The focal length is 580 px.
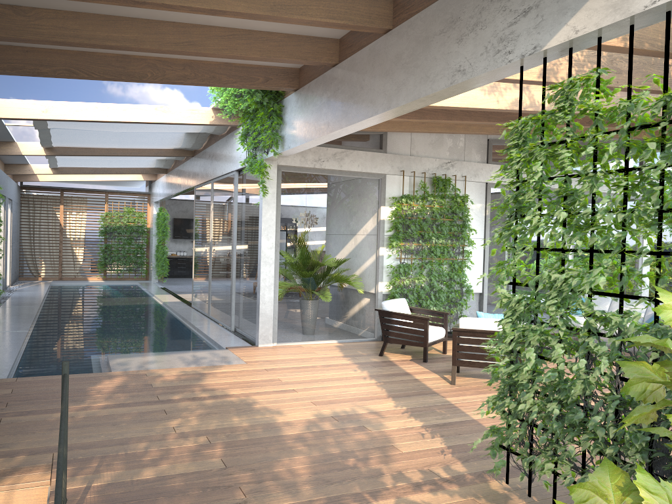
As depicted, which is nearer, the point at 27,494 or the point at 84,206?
the point at 27,494

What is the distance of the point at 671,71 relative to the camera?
665 centimetres

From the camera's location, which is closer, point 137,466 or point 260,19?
point 137,466

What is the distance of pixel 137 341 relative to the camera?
9058mm

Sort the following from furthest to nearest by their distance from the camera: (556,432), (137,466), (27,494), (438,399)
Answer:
(438,399) → (137,466) → (27,494) → (556,432)

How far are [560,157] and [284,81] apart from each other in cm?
456

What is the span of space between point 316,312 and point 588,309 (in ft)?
19.7

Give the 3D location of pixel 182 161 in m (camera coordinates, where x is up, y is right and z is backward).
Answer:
(2.31, -3.89, -14.77)

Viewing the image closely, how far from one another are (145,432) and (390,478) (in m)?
2.03

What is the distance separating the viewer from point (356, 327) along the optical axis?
360 inches

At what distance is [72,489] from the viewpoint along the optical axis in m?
3.56

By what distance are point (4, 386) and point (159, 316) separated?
6085mm

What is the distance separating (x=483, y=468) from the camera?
13.4 ft

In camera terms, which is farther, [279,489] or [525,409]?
[279,489]

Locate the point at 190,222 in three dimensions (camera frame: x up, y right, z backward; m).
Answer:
(1.14, -5.65, -22.64)

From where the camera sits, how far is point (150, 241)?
20.5 metres

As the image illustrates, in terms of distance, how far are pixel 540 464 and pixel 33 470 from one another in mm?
3212

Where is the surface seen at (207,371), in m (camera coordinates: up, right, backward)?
(-1.39, -1.50, -6.80)

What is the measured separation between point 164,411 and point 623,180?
414 centimetres

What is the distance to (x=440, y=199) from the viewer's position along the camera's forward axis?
372 inches

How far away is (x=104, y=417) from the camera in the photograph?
498 centimetres

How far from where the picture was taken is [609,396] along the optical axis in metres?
2.92

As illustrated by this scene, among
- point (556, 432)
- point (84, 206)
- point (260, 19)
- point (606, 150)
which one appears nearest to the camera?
point (606, 150)
